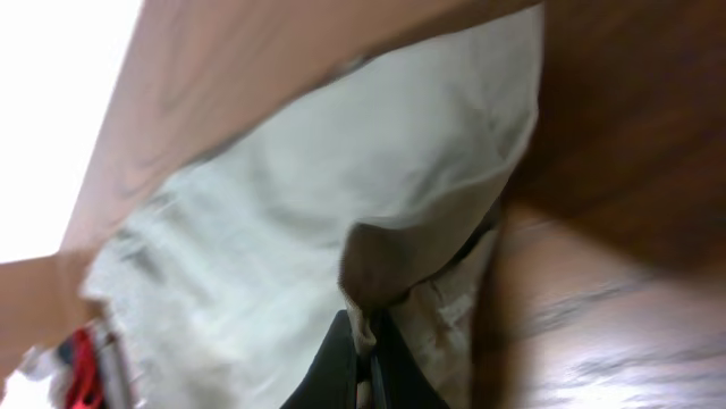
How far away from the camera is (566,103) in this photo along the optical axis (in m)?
0.106

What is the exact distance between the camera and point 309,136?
0.617 feet

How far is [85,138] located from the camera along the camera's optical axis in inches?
20.21

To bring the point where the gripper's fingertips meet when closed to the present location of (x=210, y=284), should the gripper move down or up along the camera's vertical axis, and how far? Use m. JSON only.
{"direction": "down", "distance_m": 0.027}

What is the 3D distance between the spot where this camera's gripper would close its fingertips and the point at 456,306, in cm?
4.7

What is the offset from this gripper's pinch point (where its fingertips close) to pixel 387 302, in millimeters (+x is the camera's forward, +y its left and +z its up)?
(15, -8, 5)

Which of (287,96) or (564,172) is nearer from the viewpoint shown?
(564,172)

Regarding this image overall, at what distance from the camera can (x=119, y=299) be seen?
412mm

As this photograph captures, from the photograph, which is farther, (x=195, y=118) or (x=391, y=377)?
(x=195, y=118)

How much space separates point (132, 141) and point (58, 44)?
10.7 cm

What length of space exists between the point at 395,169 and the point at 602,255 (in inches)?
3.10

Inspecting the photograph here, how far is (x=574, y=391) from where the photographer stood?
11.3cm

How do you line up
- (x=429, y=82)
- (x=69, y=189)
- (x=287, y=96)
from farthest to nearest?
1. (x=69, y=189)
2. (x=287, y=96)
3. (x=429, y=82)

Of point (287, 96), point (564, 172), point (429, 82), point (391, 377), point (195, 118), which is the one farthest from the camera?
point (195, 118)

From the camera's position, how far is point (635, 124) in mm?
96

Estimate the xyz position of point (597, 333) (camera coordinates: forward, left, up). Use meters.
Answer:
(0.107, -0.070, -0.038)

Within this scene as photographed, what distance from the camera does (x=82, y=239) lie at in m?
0.656

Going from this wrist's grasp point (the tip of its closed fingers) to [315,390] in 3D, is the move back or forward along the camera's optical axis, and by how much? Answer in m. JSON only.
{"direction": "back", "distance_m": 0.037}

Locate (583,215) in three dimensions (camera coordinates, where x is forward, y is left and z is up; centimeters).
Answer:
(10.6, -6.5, -0.4)

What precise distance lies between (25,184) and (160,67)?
1.503 ft

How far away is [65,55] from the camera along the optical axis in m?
0.368

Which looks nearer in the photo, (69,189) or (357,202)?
(357,202)

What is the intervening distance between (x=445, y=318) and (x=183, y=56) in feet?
0.901

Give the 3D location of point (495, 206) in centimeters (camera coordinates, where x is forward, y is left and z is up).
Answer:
(12.3, -4.5, -0.1)

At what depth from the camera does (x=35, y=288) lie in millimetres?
901

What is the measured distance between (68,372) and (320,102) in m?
0.603

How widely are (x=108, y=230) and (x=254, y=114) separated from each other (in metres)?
0.422
